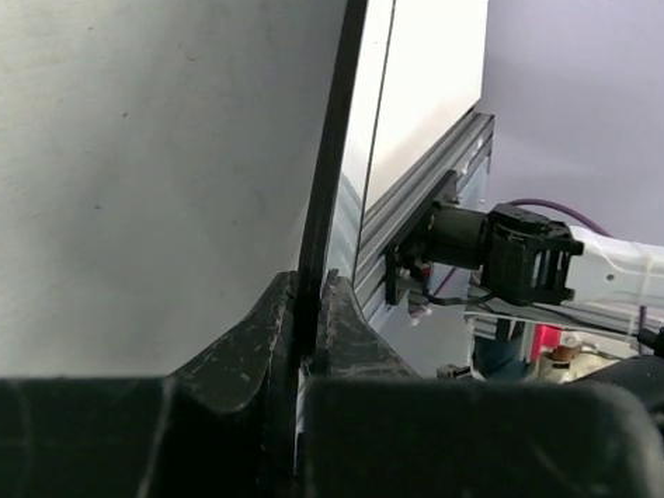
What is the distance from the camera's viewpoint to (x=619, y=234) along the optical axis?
79.7 centimetres

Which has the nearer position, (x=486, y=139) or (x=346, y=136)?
(x=346, y=136)

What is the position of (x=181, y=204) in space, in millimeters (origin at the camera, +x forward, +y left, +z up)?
(247, 67, 20)

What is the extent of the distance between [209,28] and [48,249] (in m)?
0.117

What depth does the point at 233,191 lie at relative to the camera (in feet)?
0.919

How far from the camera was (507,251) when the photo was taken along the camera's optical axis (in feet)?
1.724

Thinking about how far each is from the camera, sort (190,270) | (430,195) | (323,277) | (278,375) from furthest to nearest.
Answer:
(430,195)
(190,270)
(323,277)
(278,375)

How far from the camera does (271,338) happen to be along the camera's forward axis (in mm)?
97

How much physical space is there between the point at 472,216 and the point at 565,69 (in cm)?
30.4

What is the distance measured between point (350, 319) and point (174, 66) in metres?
0.162

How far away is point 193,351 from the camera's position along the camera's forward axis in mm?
278

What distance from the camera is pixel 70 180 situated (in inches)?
7.57

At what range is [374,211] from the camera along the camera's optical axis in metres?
0.461

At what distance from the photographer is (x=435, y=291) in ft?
2.058

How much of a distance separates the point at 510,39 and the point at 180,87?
2.030 feet

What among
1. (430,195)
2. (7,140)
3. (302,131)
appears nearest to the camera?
(7,140)

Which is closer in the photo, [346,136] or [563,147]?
[346,136]

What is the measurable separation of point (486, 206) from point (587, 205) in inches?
5.76

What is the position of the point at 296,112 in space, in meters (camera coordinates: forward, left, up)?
(0.319, 0.020, 0.080)

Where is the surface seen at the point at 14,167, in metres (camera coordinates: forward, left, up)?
(0.173, 0.101, 0.026)

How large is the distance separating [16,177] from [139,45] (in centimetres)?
6.9

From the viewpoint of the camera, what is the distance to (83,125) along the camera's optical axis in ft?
0.630

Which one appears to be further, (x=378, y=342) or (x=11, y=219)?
(x=11, y=219)
